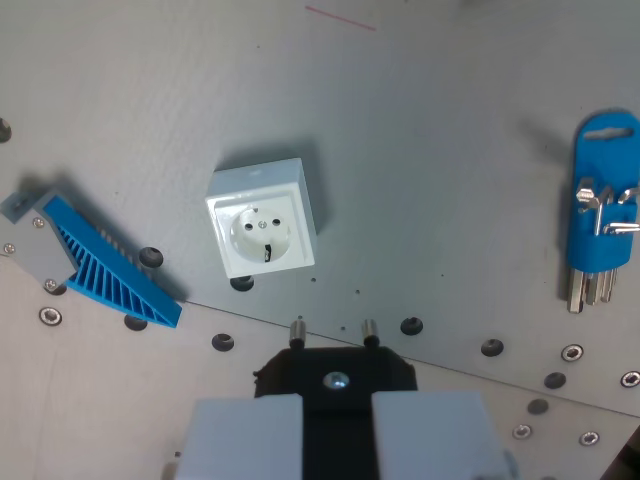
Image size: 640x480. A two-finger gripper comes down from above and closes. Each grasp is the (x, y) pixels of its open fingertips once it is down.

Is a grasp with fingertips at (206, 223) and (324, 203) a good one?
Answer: Yes

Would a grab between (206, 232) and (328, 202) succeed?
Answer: Yes

